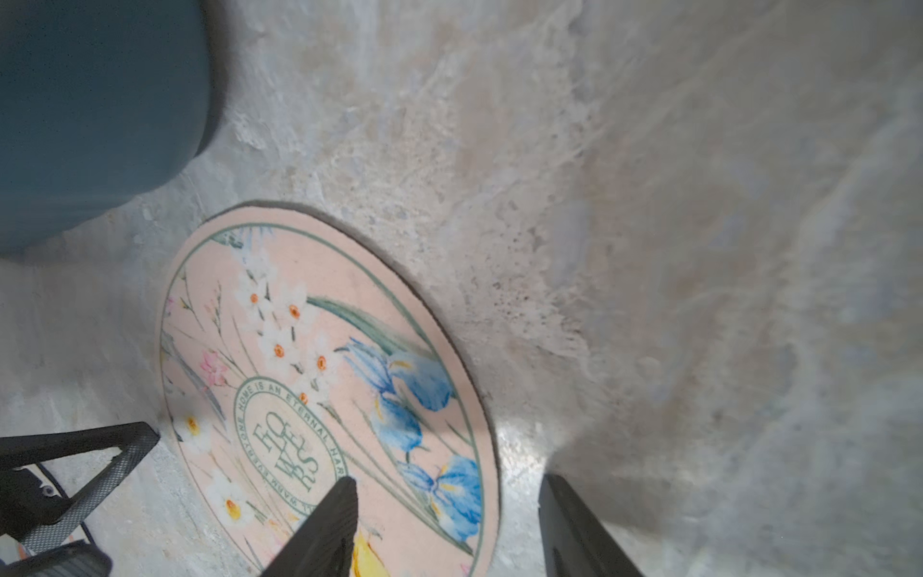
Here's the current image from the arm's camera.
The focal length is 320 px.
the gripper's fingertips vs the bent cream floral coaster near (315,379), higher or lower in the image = lower
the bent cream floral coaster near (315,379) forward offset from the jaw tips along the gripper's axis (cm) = 4
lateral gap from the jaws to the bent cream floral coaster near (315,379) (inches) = 2 left
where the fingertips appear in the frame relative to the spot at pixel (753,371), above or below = below
